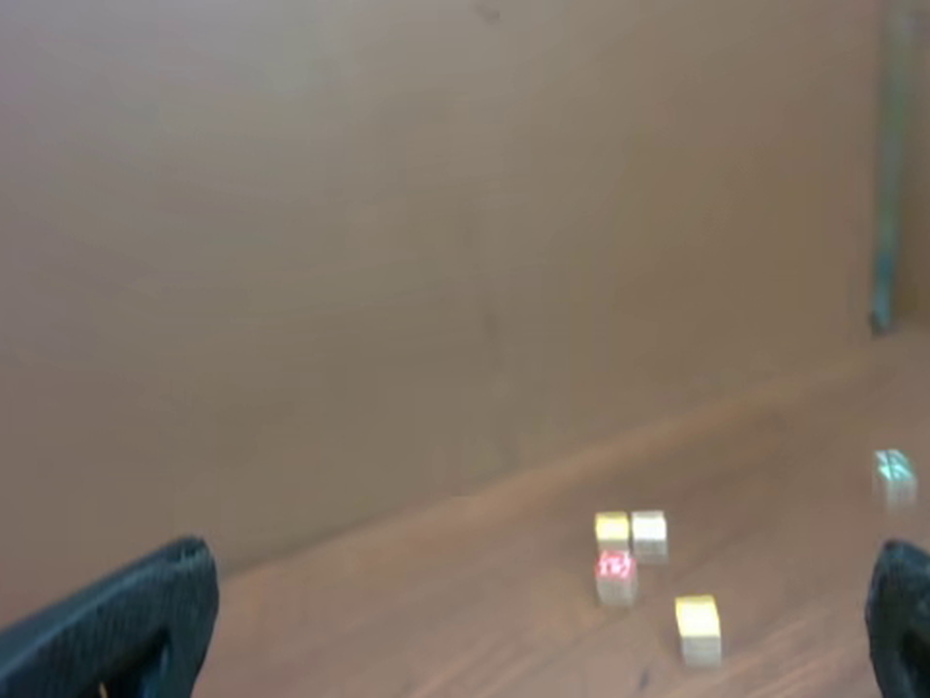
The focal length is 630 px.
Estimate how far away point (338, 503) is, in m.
0.699
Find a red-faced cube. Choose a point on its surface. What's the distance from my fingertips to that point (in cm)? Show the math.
Where the fingertips would meet: at (527, 573), depth ≈ 9.5 cm
Red-faced cube: at (615, 569), depth ≈ 53.7 cm
Ahead = object depth - fingertip depth = 53.7 - 9.5 = 44.2 cm
Right of the fingertips ≈ 7.1 cm
Down from the fingertips ≈ 15.3 cm
Distance = √(ahead² + right² + down²) = √(44.2² + 7.1² + 15.3²) = 47.3 cm
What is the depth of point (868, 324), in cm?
103.2
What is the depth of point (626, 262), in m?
0.803
